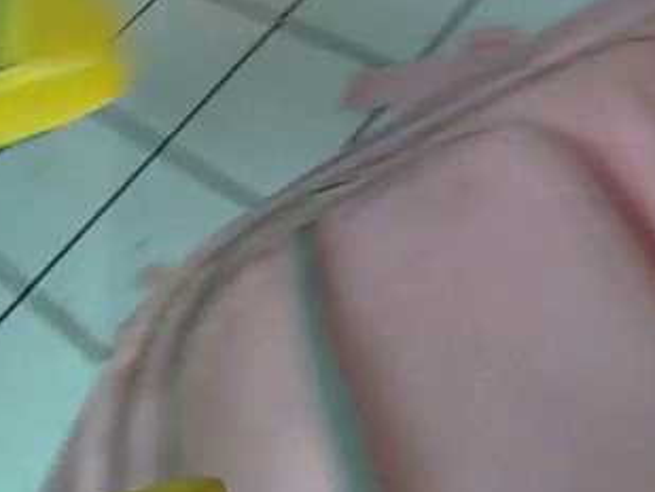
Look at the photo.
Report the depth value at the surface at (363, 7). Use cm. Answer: ~46.6 cm.
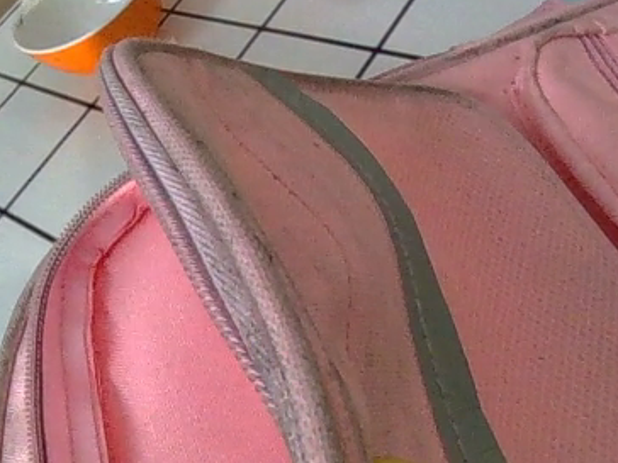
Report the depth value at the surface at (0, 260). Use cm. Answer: ~45.0 cm.
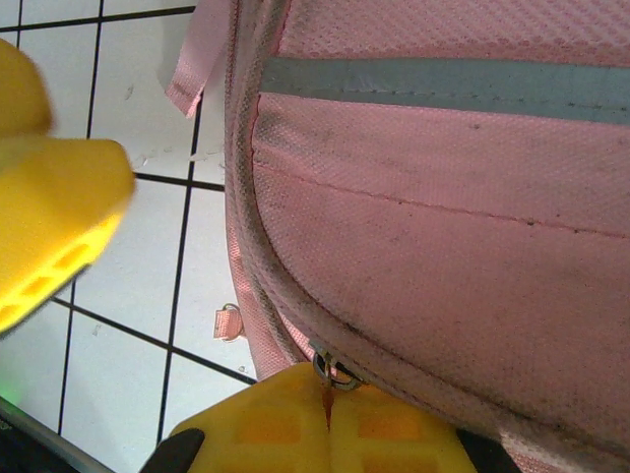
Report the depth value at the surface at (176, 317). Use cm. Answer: ~23.9 cm.
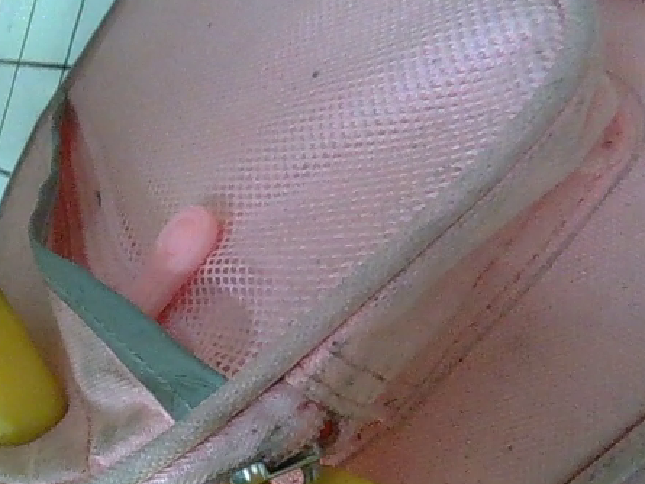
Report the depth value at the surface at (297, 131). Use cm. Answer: ~11.3 cm.
